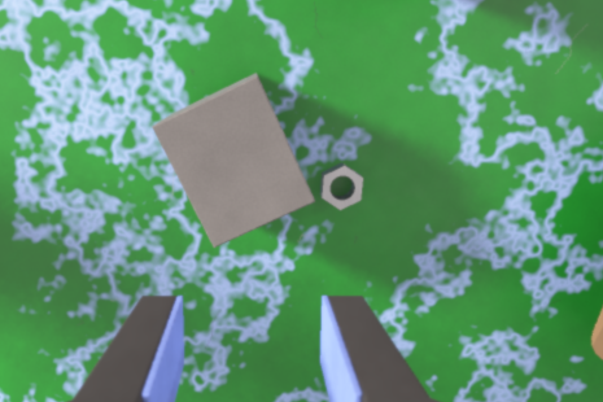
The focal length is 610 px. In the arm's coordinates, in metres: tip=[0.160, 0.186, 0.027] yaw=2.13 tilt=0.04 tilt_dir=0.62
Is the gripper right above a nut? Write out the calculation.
Nut: pixel (350, 195)
Where the gripper would land: (252, 195)
Error right in the image ≈ 0.049 m
Error up in the image ≈ -0.012 m
Image right, in the arm's axes = (cos(yaw), sin(yaw)) = (cos(2.13), sin(2.13)) = (-0.531, 0.848)
Image up, in the arm's axes = (-sin(yaw), cos(yaw)) = (-0.848, -0.531)
Move = error right × image right + error up × image up = 0.049 × (-0.531, 0.848) + (-0.012) × (-0.848, -0.531) = (-0.016, 0.048) m
New position = tip + move = (0.160, 0.186) + (-0.016, 0.048) = (0.144, 0.234) m
Distance to move = √((-0.016)² + 0.048²) = 0.051 m
Lined up (within 0.02 m)? 0.051 ≥ 0.02, so no
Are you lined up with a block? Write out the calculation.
Block: pixel (234, 161)
Where the gripper would land: (252, 195)
Error right in the image ≈ -0.008 m
Error up in the image ≈ 0.014 m
Image right, in the arm's axes = (cos(yaw), sin(yaw)) = (cos(2.13), sin(2.13)) = (-0.531, 0.848)
Image up, in the arm's axes = (-sin(yaw), cos(yaw)) = (-0.848, -0.531)
Move = error right × image right + error up × image up = -0.008 × (-0.531, 0.848) + 0.014 × (-0.848, -0.531) = (-0.008, -0.014) m
New position = tip + move = (0.160, 0.186) + (-0.008, -0.014) = (0.152, 0.172) m
Distance to move = √((-0.008)² + (-0.014)²) = 0.016 m
Lined up (within 0.02 m)? 0.016 < 0.02, so yes
